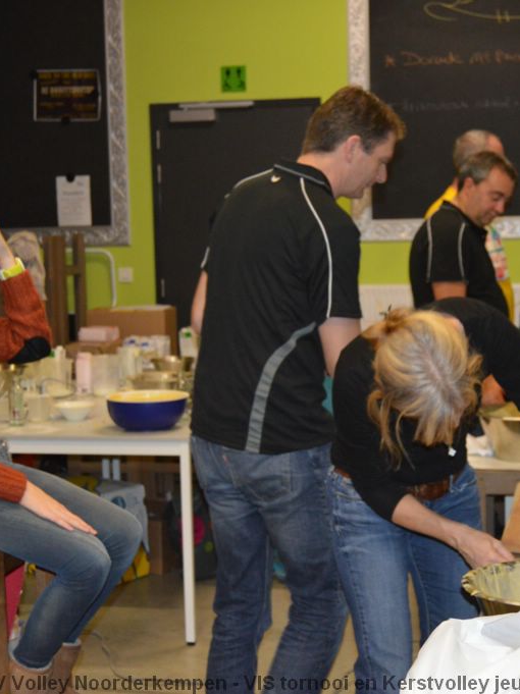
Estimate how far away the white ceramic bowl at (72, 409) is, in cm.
403.1
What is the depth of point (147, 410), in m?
3.816
